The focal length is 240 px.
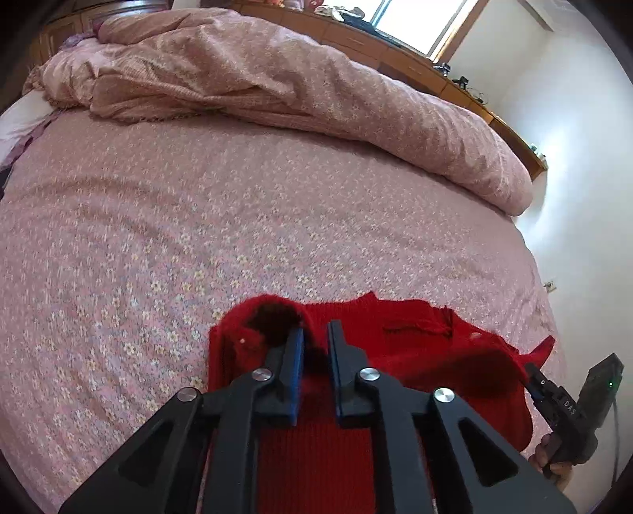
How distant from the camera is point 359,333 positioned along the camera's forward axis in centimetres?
23.8

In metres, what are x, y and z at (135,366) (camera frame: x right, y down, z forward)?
(-0.157, 0.087, 0.154)

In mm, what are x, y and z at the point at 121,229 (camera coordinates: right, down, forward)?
(-224, -42, 210)

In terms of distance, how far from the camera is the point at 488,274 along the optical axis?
0.41 metres

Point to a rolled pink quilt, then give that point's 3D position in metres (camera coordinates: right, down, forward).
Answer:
[276, 99], at (-0.070, -0.292, 0.350)

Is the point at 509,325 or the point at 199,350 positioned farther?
the point at 509,325

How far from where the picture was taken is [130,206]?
22.8 cm

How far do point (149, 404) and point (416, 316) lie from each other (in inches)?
11.43

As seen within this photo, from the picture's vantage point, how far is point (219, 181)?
0.983 feet

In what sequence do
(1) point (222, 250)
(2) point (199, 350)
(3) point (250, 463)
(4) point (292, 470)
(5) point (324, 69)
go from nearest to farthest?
(3) point (250, 463)
(4) point (292, 470)
(2) point (199, 350)
(1) point (222, 250)
(5) point (324, 69)

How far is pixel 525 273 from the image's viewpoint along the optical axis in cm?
49.4

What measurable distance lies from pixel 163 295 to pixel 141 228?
0.300 feet

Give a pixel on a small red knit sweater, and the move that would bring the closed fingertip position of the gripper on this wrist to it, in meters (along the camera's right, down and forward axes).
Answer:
(395, 356), offset (0.082, 0.058, 0.099)

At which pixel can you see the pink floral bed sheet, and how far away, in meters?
(197, 237), 0.245 meters

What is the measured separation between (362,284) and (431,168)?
41.0 centimetres

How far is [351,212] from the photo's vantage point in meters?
0.35

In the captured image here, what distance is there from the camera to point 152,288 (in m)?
0.20

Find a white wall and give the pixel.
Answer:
[573, 157]

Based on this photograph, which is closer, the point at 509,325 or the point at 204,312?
the point at 204,312

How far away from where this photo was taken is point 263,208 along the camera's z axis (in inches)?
11.85

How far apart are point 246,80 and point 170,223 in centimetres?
27.6
